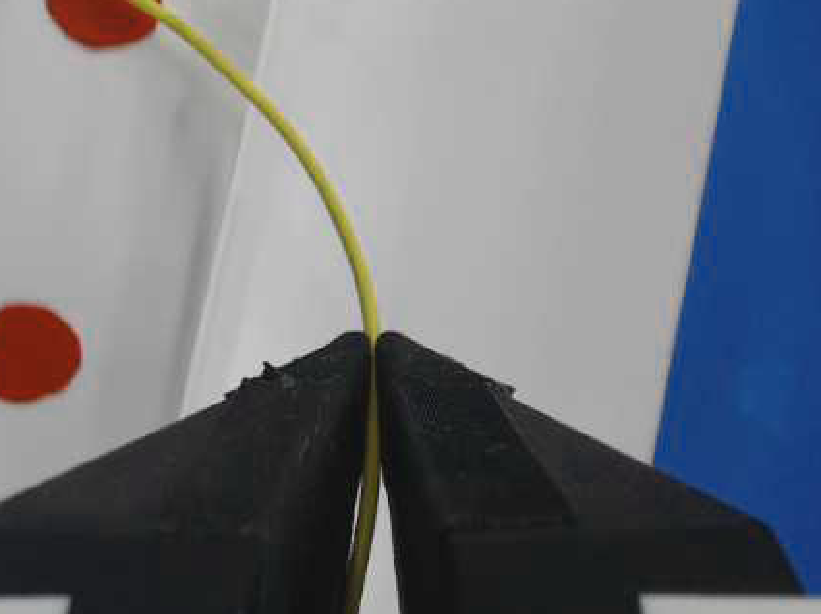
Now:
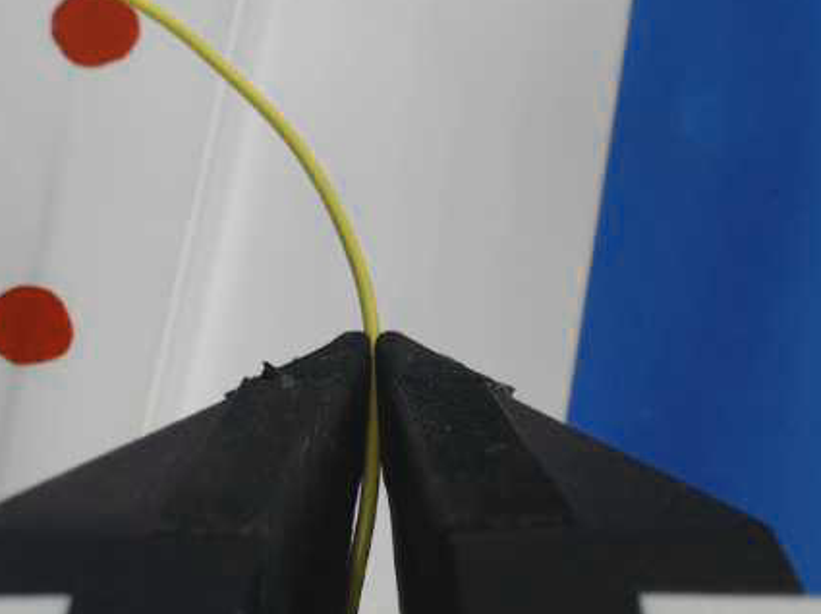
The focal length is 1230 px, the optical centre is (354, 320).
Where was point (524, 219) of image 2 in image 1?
hidden
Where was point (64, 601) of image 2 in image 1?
on the gripper
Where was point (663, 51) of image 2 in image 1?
[730, 314]
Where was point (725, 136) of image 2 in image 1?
[800, 418]
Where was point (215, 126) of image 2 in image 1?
hidden
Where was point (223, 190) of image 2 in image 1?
hidden
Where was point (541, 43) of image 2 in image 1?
[582, 320]
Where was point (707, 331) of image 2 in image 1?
out of view
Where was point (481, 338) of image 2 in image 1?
out of view
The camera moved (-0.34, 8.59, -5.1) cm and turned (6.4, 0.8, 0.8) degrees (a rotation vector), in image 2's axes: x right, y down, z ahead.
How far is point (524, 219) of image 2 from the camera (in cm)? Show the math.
Same point in image 1: hidden, so can't triangulate
Depth ≈ 26.9 cm
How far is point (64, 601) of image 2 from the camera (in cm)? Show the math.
Same point in image 1: it moves with the camera, so can't triangulate
Depth ≈ 7.0 cm
